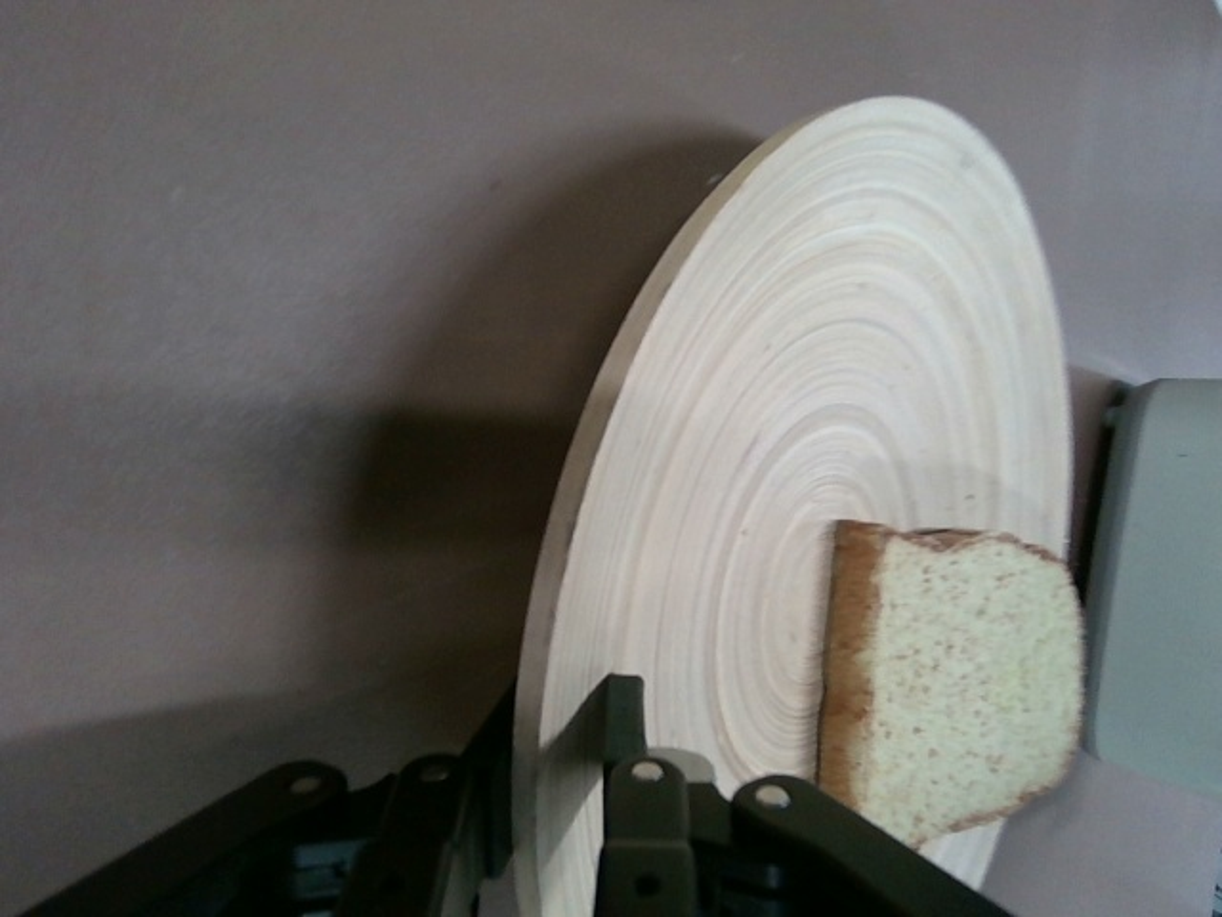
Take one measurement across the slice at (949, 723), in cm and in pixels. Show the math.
Physical size: about 10.8 cm
Opposite edges: (941, 834), (965, 531)
Apparent size = sqrt((965 - 941)^2 + (834 - 531)^2) = 304 px
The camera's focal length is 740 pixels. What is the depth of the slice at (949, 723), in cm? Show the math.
Depth = focal length * physical size / apparent size = 740 * 10.8 / 304 = 26.3 cm
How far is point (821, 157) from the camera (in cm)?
18.0
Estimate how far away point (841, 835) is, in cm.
10.0
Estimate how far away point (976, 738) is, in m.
0.266
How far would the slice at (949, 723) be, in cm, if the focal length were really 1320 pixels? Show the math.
Depth = focal length * physical size / apparent size = 1320 * 10.8 / 304 = 46.9 cm
